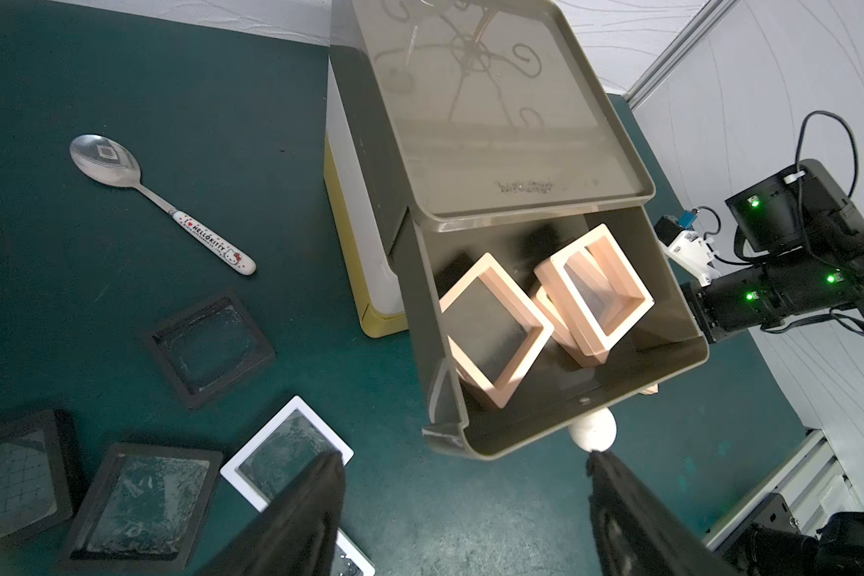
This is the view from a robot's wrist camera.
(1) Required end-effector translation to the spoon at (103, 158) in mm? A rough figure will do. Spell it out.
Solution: left three hundred sixteen millimetres, up fifty-two millimetres, forward two hundred forty millimetres
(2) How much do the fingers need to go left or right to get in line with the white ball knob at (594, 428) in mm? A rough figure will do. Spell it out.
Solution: right seventy-five millimetres
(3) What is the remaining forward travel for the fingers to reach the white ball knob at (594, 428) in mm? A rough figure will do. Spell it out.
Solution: seventy-seven millimetres
